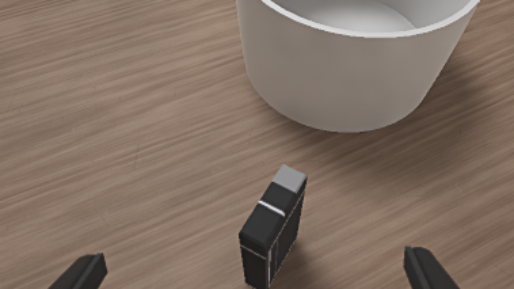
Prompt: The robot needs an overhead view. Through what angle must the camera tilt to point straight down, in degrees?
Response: 34

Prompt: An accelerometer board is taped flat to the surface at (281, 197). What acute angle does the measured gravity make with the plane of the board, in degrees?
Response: 89

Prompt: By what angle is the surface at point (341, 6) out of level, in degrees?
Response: 0

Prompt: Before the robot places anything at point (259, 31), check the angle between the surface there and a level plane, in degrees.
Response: 88

